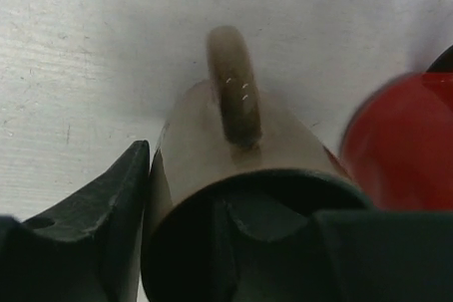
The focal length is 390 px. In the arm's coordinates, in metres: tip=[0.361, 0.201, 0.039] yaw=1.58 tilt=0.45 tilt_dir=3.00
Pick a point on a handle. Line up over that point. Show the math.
Handle: pixel (233, 87)
Where the gripper would land: (167, 114)
Offset right in the image ≈ 0.012 m
Offset up in the image ≈ 0.044 m
Image right, in the arm's axes = (cos(yaw), sin(yaw)) = (cos(1.58), sin(1.58)) = (-0.009, 1.000)
Image up, in the arm's axes = (-sin(yaw), cos(yaw)) = (-1.000, -0.009)
Move = offset right * image right + offset up * image up = 0.012 * (-0.009, 1.000) + 0.044 * (-1.000, -0.009) = (-0.044, 0.012) m
Target = tip + move = (0.361, 0.201) + (-0.044, 0.012) = (0.317, 0.213) m
Distance to move = sqrt((-0.044)^2 + 0.012^2) = 0.046 m
Already lined up (within 0.02 m)? 0.046 >= 0.02, so no
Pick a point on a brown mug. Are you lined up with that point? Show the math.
Brown mug: pixel (281, 147)
Where the gripper would land: (167, 114)
Offset right in the image ≈ 0.026 m
Offset up in the image ≈ 0.025 m, after correcting for the viewing angle (in raw pixels, the point is below the landing spot)
Image right, in the arm's axes = (cos(yaw), sin(yaw)) = (cos(1.58), sin(1.58)) = (-0.009, 1.000)
Image up, in the arm's axes = (-sin(yaw), cos(yaw)) = (-1.000, -0.009)
Move = offset right * image right + offset up * image up = 0.026 * (-0.009, 1.000) + 0.025 * (-1.000, -0.009) = (-0.025, 0.026) m
Target = tip + move = (0.361, 0.201) + (-0.025, 0.026) = (0.336, 0.227) m
Distance to move = sqrt((-0.025)^2 + 0.026^2) = 0.036 m
Lined up (within 0.02 m)? 0.036 >= 0.02, so no
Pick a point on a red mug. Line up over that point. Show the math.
Red mug: pixel (421, 147)
Where the gripper would land: (167, 114)
Offset right in the image ≈ 0.092 m
Offset up in the image ≈ 0.004 m
Image right, in the arm's axes = (cos(yaw), sin(yaw)) = (cos(1.58), sin(1.58)) = (-0.009, 1.000)
Image up, in the arm's axes = (-sin(yaw), cos(yaw)) = (-1.000, -0.009)
Move = offset right * image right + offset up * image up = 0.092 * (-0.009, 1.000) + 0.004 * (-1.000, -0.009) = (-0.005, 0.092) m
Target = tip + move = (0.361, 0.201) + (-0.005, 0.092) = (0.356, 0.293) m
Distance to move = sqrt((-0.005)^2 + 0.092^2) = 0.092 m
Already lined up (within 0.02 m)? 0.092 >= 0.02, so no
